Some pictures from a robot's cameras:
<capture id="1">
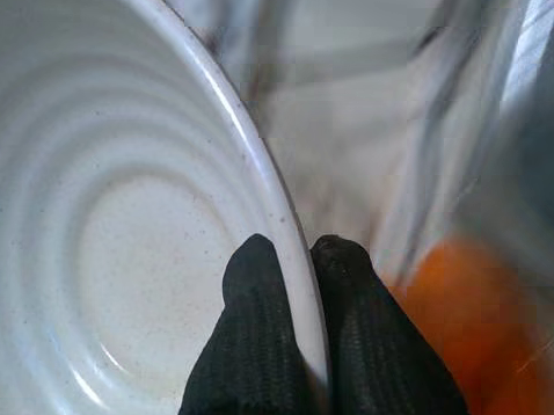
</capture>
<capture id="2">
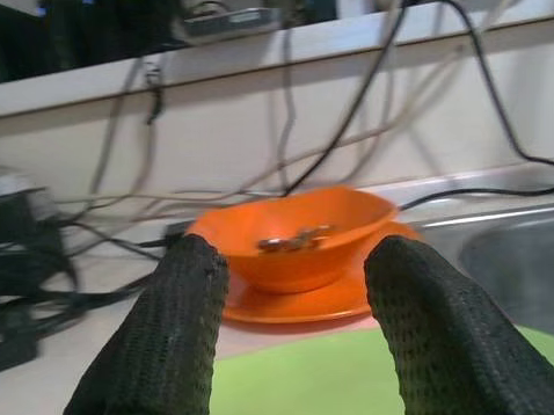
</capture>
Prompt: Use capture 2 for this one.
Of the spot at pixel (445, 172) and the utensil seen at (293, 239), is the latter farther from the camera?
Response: No

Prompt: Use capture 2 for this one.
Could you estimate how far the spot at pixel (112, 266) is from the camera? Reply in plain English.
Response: It's about 0.553 m away.

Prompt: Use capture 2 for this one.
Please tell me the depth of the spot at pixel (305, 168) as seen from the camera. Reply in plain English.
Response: Roughly 0.585 m.

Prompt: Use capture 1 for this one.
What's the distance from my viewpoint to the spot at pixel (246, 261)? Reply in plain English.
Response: 0.078 m, roughly.

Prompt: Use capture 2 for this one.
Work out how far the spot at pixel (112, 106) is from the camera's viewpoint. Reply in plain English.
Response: Roughly 0.590 m from the viewpoint.

